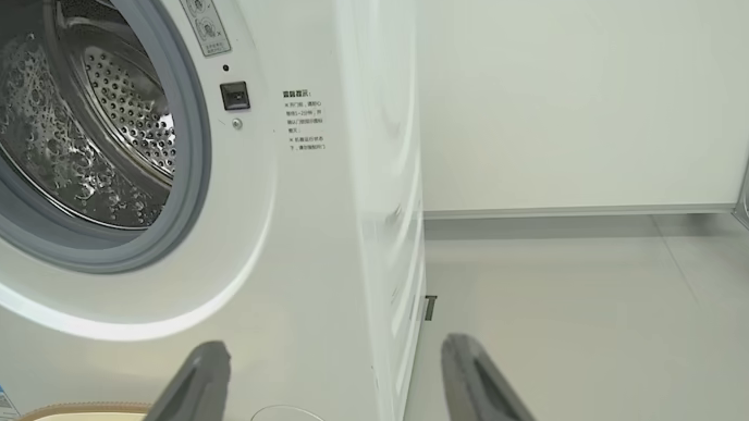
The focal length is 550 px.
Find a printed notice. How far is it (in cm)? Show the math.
Pixel: (302, 104)
Opposite edges: (301, 89), (308, 150)
Size in pixels = √((308 - 301)² + (150 - 89)²) = 61 px
Actual size ≈ 4.5 cm
Depth = focal length · actual size / size in pixels = 550 · 4.5 / 61 = 40.6 cm
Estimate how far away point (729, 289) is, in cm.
87.6
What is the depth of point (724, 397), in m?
0.689
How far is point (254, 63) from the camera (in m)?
0.412
